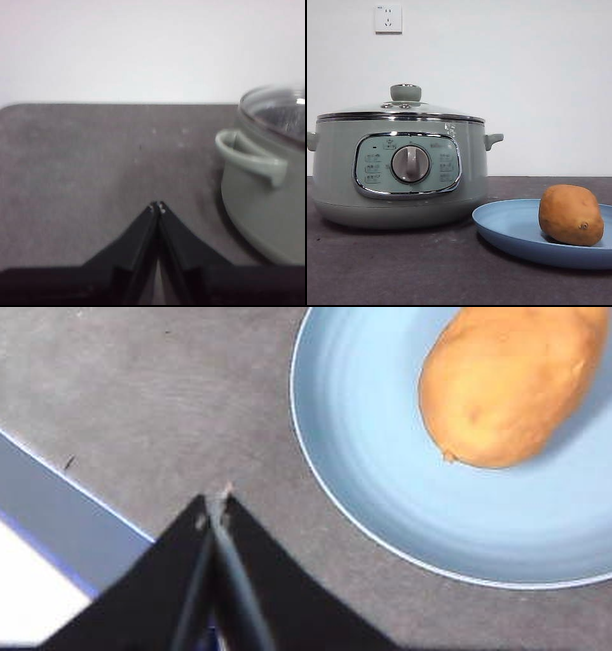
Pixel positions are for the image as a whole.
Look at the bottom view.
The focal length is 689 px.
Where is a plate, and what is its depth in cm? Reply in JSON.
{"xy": [356, 427], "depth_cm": 34.8}
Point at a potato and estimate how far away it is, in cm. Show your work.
Location: (516, 365)
Endpoints: (456, 313), (572, 412)
Apparent span = sqrt((572 - 456)^2 + (412 - 313)^2) = 153 px
True span: about 6.0 cm
Distance = focal length * true span / apparent span = 689 * 6.0 / 153 = 27.0 cm
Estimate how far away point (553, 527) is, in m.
0.292
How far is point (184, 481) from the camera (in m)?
0.384
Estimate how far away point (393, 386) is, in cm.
35.0
